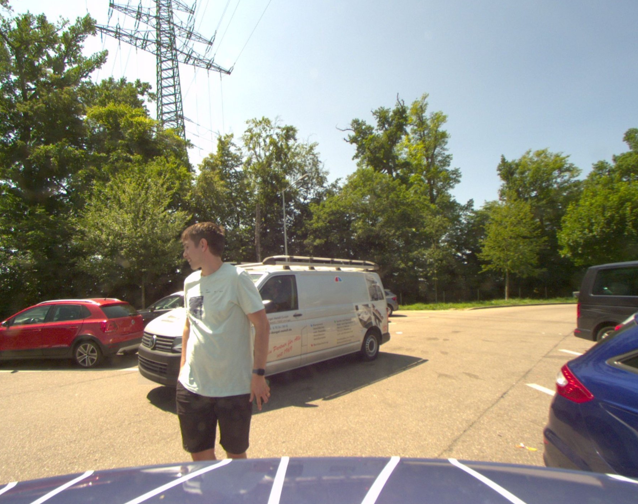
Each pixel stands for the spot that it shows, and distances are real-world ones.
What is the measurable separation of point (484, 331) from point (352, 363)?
7034 millimetres

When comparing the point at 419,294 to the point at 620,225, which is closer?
the point at 620,225

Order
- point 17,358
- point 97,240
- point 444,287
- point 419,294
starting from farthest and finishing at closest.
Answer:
point 444,287 → point 419,294 → point 97,240 → point 17,358

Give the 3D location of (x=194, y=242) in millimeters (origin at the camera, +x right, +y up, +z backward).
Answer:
(-8536, 649, -21854)

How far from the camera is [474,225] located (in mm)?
38066

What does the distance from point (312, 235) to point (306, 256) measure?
178 centimetres

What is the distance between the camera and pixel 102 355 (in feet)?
20.1

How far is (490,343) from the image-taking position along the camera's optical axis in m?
9.63

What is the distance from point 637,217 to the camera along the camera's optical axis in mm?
26446

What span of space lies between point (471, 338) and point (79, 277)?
21.5 meters

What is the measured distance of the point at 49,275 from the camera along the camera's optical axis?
17.9 meters

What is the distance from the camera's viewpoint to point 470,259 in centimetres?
3664

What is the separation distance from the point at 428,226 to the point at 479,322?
17.1 m

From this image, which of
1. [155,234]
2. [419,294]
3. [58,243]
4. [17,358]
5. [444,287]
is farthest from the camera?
[444,287]

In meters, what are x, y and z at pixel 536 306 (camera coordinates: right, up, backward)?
(14.92, -3.91, -23.96)

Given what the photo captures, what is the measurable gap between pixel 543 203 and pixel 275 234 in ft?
93.1

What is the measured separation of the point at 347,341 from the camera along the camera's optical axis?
19.7 ft

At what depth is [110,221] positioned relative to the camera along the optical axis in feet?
51.9

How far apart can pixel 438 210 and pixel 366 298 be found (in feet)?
104

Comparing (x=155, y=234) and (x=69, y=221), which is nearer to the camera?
(x=155, y=234)

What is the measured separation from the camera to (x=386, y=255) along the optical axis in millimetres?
30510

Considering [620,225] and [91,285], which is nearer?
[91,285]

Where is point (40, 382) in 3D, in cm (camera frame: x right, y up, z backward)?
(-549, -255, -564)
